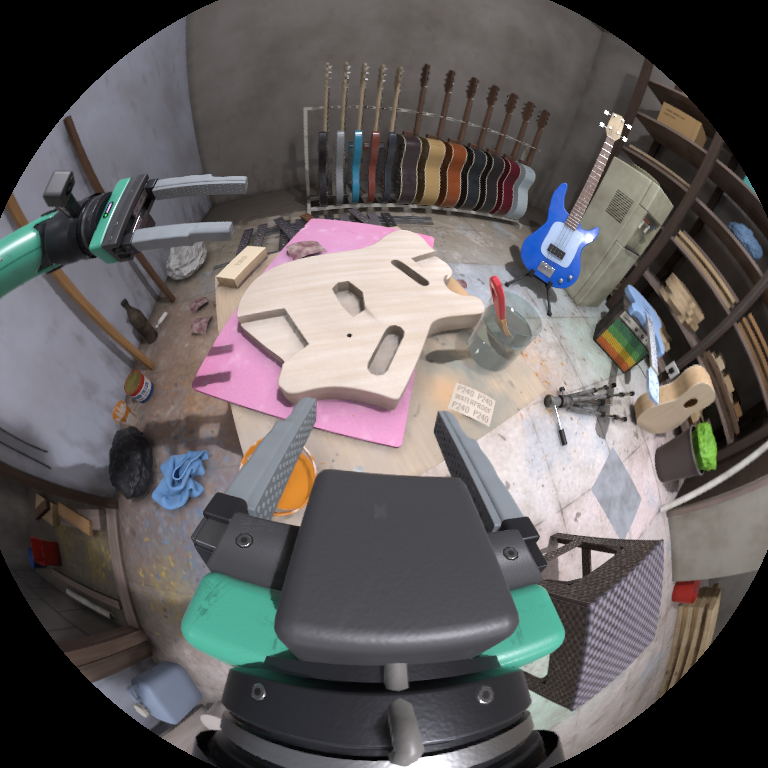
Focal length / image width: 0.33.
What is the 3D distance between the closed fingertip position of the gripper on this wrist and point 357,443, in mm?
185

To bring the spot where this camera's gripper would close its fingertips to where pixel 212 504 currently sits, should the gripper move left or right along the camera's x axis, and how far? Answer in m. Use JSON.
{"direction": "left", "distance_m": 0.049}

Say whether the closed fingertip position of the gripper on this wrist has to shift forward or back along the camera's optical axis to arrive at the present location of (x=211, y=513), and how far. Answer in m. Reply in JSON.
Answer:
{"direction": "back", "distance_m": 0.110}

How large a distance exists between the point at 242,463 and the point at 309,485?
0.267 ft

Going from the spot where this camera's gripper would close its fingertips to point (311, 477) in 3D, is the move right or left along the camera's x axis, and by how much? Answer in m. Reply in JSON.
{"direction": "left", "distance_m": 0.080}

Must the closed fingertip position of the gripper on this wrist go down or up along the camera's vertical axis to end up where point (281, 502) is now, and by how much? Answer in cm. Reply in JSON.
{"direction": "down", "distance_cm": 11.6}

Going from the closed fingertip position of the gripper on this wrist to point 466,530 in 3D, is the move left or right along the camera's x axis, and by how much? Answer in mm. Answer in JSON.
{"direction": "right", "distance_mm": 18}

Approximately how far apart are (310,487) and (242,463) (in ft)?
0.272

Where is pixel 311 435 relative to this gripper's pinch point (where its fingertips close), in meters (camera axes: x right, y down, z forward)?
(-0.096, 0.050, 0.170)

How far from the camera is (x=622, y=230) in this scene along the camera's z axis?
2.270 ft

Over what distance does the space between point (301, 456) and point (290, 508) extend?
0.212 feet

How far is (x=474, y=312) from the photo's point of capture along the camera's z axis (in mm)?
412

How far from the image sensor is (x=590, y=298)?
3.667 ft

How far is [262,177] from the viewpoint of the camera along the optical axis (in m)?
1.402

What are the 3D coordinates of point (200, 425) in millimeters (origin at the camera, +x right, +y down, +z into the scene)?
(-591, 134, 656)

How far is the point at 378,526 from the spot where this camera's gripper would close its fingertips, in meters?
0.132

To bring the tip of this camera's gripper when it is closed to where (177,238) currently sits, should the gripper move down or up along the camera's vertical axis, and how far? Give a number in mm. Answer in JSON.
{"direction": "up", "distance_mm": 141}

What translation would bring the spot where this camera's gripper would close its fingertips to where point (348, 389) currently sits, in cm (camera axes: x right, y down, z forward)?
(-4.1, -1.4, 15.9)

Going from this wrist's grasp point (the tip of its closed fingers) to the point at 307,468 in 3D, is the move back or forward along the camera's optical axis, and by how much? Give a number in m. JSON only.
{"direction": "forward", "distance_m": 0.110}

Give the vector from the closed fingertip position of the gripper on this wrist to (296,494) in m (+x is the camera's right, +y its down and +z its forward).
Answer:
(-0.096, 0.107, 0.094)
